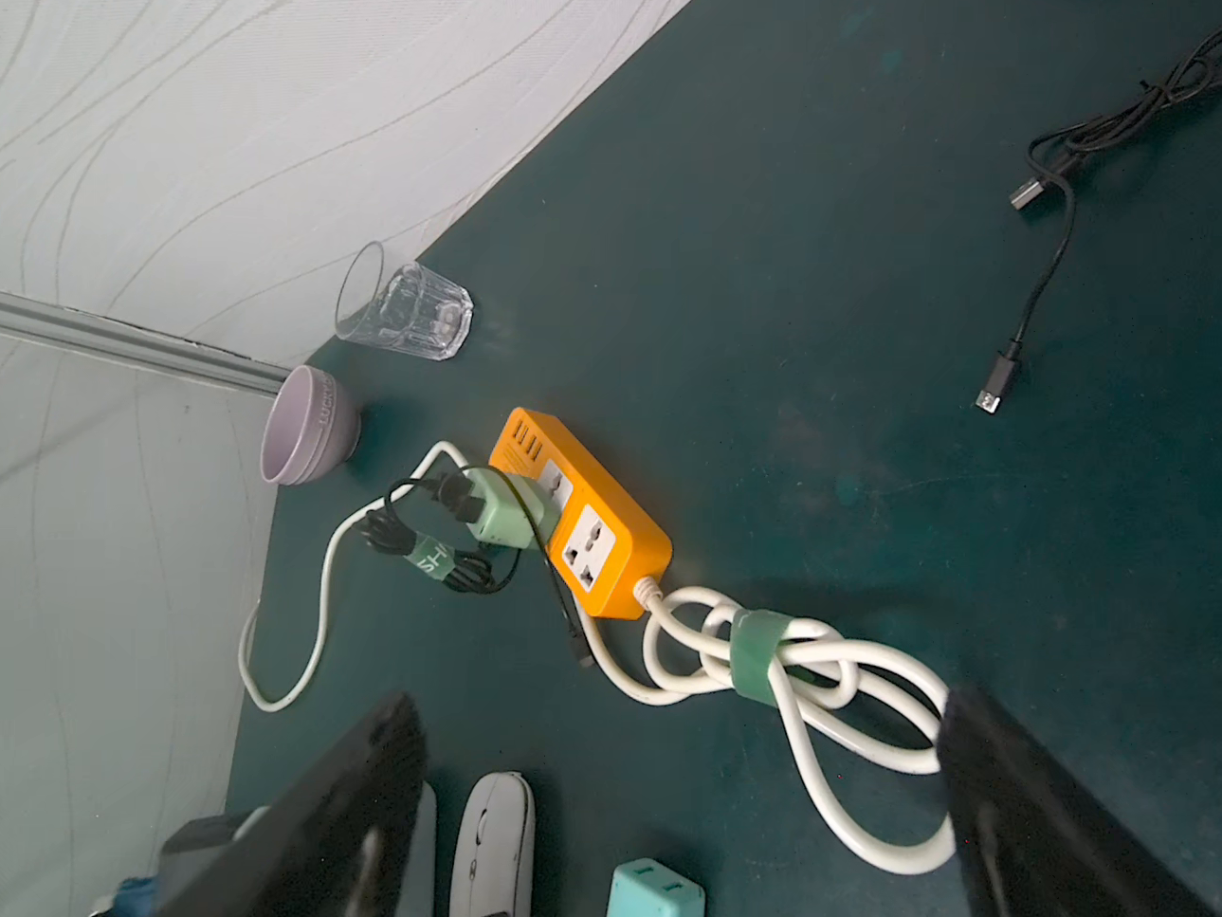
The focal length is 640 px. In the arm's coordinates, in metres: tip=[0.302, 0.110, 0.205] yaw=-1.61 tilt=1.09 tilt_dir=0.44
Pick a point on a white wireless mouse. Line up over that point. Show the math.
White wireless mouse: at (490, 878)
Where the gripper would land: (1037, 708)
Gap right in the image ≈ -0.289 m
Gap up in the image ≈ -0.084 m
Image right, in the arm's axes = (cos(yaw), sin(yaw)) = (cos(-1.61), sin(-1.61)) = (-0.039, -0.999)
Image up, in the arm's axes = (-sin(yaw), cos(yaw)) = (0.999, -0.039)
Move = gap right × image right + gap up × image up = -0.289 × (-0.039, -0.999) + (-0.084) × (0.999, -0.039) = (-0.073, 0.292) m
Target = tip + move = (0.302, 0.110) + (-0.073, 0.292) = (0.229, 0.402) m
Length of the move = √((-0.073)² + 0.292²) = 0.301 m
Lined up before moving (within 0.02 m)? 0.301 ≥ 0.02, so no
